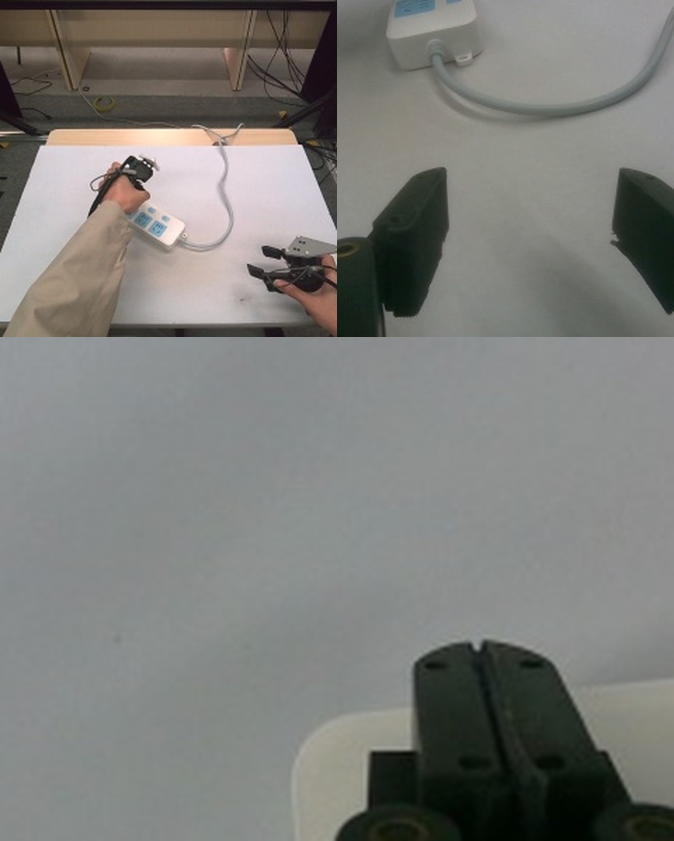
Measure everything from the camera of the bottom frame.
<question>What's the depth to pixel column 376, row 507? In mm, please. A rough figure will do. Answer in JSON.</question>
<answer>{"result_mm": 163}</answer>
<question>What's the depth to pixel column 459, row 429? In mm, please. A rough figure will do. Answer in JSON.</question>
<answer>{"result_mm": 162}</answer>
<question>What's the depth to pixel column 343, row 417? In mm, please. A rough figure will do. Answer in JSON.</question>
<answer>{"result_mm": 169}</answer>
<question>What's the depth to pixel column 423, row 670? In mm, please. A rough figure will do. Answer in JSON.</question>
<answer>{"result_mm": 103}</answer>
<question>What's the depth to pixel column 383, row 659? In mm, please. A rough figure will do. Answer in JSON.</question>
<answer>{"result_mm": 158}</answer>
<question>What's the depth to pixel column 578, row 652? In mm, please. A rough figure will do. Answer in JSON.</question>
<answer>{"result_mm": 147}</answer>
